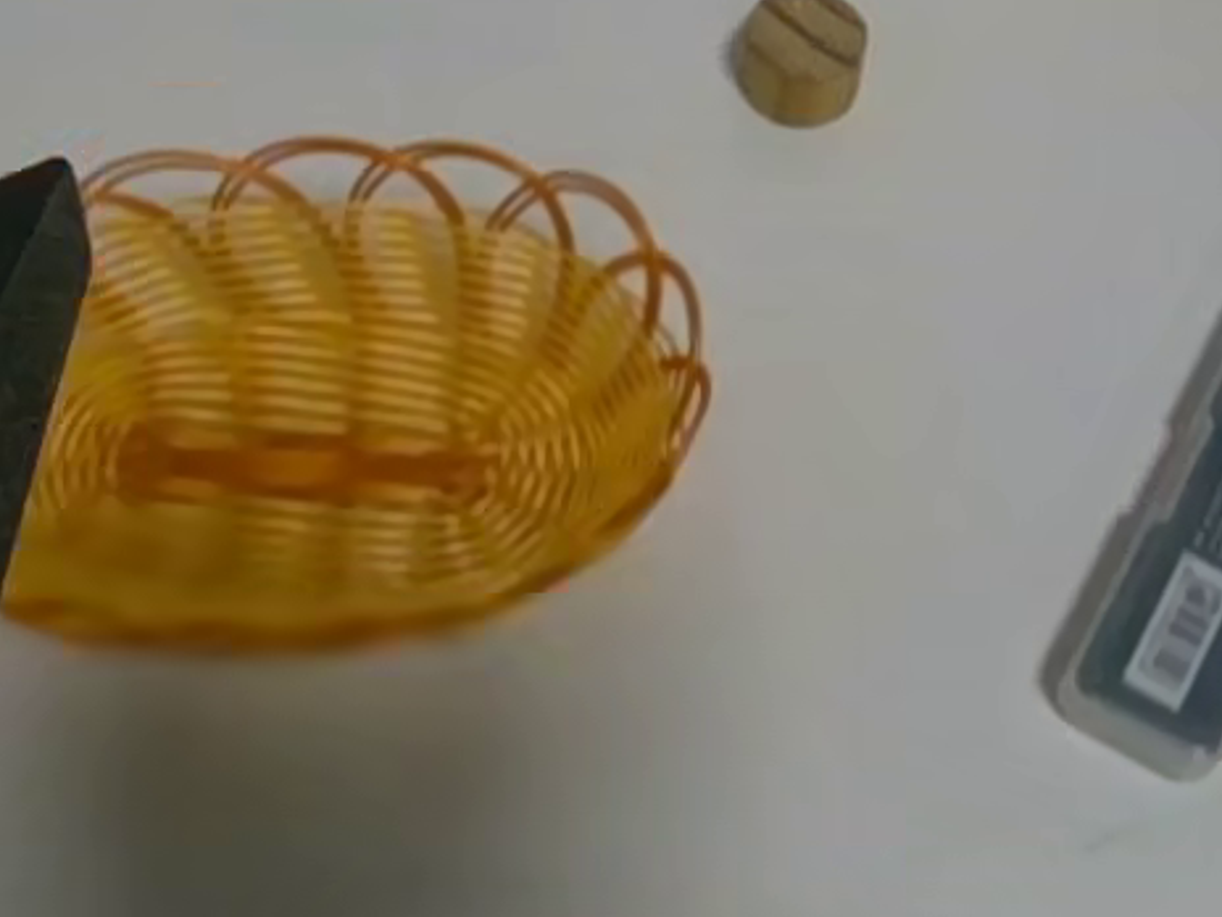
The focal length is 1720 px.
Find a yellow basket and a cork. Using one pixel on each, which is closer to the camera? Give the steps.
Yellow basket: pixel (388, 399), depth ≈ 39.9 cm
Cork: pixel (796, 48), depth ≈ 44.2 cm
Comparison: 39.9 < 44.2
Answer: yellow basket
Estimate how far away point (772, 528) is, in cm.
39.7
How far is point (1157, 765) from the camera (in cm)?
36.3
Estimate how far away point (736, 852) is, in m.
0.359
